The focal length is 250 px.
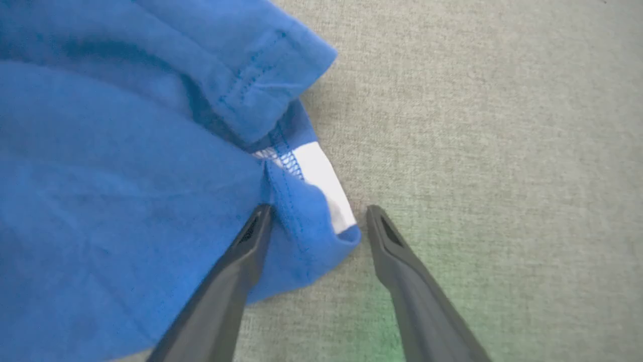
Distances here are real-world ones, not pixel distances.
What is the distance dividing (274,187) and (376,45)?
0.318 feet

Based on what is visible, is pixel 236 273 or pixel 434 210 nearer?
pixel 236 273

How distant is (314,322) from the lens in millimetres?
90

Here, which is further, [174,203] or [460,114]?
[460,114]

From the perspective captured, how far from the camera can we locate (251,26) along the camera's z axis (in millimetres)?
78

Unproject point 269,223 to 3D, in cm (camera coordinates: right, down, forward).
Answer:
(-1.9, 1.6, 9.3)

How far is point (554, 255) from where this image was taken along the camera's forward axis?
0.102m

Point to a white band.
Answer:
(322, 181)

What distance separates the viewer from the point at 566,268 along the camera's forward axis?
0.331 feet

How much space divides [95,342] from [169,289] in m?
0.028

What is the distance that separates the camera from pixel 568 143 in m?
0.122

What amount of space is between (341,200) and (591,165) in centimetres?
13.2

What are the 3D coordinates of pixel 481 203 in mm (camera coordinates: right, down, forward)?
(71, 10, 107)

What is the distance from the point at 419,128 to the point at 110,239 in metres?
0.133

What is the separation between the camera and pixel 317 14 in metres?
0.139

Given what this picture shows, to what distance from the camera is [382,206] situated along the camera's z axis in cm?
10.3

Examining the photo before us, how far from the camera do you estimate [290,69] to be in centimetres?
8.4

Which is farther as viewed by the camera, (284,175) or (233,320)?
(284,175)
